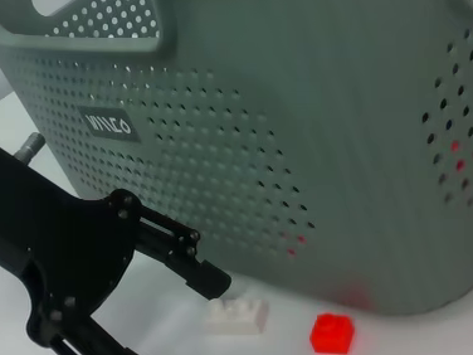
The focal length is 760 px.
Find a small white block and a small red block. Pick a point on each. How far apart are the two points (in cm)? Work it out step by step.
Small white block: at (238, 316), depth ≈ 40.1 cm
Small red block: at (332, 332), depth ≈ 35.8 cm
Gap in the image plane ≈ 3.9 cm
Depth gap = 40.1 - 35.8 = 4.3 cm
Distance = sqrt(gap in the image plane^2 + depth gap^2) = sqrt(3.9^2 + 4.3^2) = 5.8 cm
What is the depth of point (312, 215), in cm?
34.4
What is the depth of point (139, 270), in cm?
48.3
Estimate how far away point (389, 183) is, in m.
0.31
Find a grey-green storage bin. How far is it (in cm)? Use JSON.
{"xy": [305, 74], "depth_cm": 29.4}
